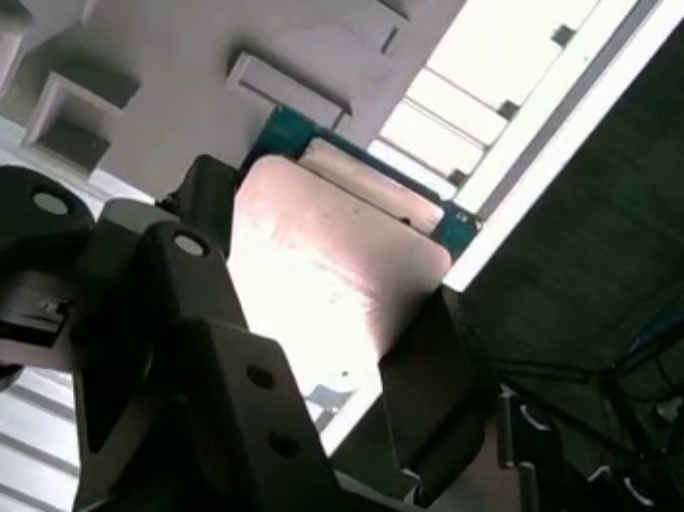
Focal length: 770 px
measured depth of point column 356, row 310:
15.3 cm
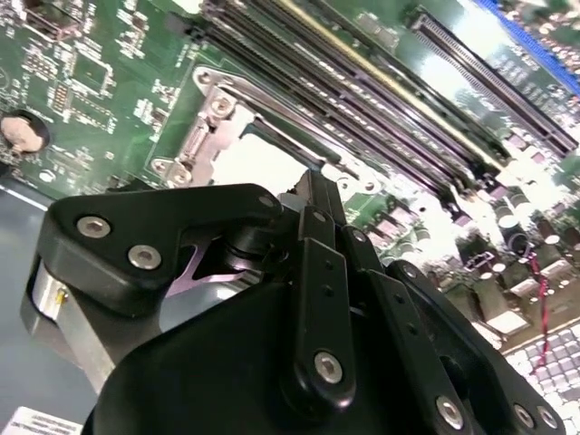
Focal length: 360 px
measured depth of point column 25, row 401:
15.0 cm
